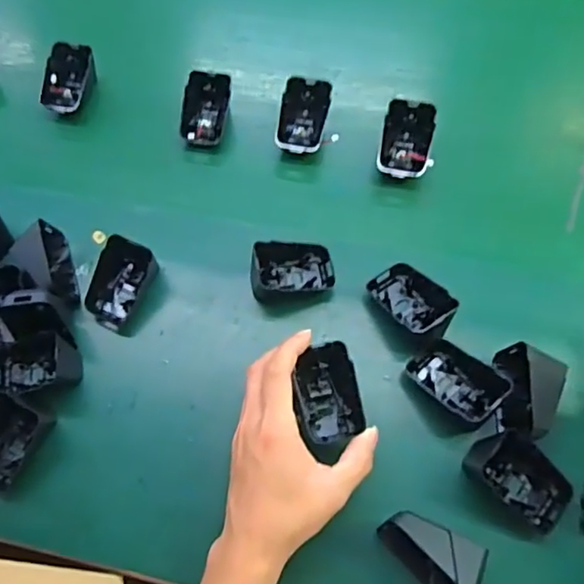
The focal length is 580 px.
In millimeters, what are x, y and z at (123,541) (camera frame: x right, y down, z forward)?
(-128, 190, 422)

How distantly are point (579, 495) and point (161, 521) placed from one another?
30.4 cm

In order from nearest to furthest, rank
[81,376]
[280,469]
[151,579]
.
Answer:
1. [280,469]
2. [151,579]
3. [81,376]

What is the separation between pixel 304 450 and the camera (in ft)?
1.234

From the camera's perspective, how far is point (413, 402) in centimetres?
46.0

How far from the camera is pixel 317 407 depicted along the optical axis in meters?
0.429

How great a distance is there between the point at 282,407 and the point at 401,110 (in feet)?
1.006

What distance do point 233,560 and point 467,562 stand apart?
15.1 centimetres

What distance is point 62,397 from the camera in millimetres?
449

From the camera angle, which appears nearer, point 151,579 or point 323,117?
point 151,579

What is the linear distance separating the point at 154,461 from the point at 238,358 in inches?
4.12

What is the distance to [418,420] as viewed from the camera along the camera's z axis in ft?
1.494

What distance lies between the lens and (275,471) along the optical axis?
36.5 cm

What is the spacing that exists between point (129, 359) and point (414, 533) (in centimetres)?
25.3

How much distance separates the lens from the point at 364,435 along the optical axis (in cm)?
40.4

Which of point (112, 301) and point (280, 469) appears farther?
point (112, 301)

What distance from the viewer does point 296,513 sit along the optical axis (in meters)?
0.362

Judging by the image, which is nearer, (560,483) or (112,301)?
(560,483)

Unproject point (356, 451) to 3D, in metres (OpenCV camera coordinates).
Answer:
(0.043, 0.108, 0.391)

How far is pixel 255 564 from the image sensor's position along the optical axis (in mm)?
358

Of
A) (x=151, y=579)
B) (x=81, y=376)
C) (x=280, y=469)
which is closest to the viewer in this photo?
(x=280, y=469)

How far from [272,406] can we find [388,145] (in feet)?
0.946

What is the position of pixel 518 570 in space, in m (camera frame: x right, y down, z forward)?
(0.158, 0.196, 0.414)
